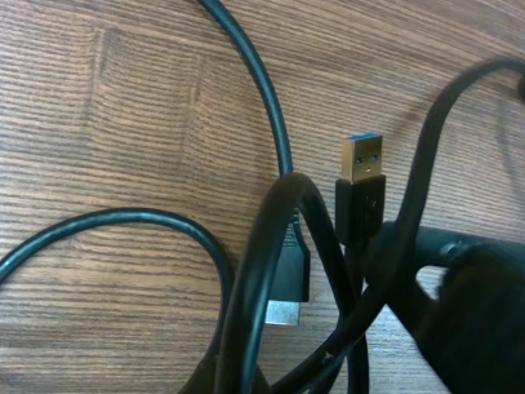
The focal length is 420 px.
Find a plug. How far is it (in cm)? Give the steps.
Position in the image: (361, 186)
Endpoints: (360, 134), (360, 242)
Apparent span = 242 - 134 = 108 px
True span ≈ 3.1 cm
Depth = focal length × true span / apparent span = 420 × 3.1 / 108 = 12.1 cm
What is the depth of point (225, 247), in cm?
17.0
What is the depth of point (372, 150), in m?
0.12
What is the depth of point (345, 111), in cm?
18.5
